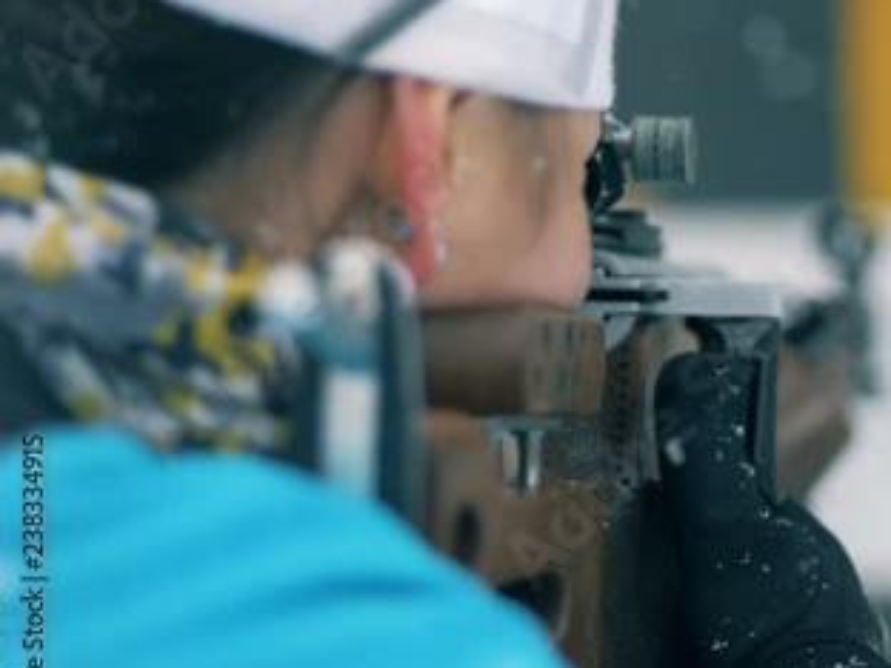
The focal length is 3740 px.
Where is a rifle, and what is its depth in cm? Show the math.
Location: (598, 421)
Edge pixels: (444, 552), (838, 209)
Size in the image = √((838 − 444)² + (552 − 209)²) = 522 px
True size ≈ 17.0 cm
Depth = focal length × true size ÷ size in the image = 3740 × 17.0 ÷ 522 = 121.8 cm
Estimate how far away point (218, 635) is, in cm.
84.7
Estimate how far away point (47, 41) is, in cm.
97.7
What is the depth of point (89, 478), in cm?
87.4
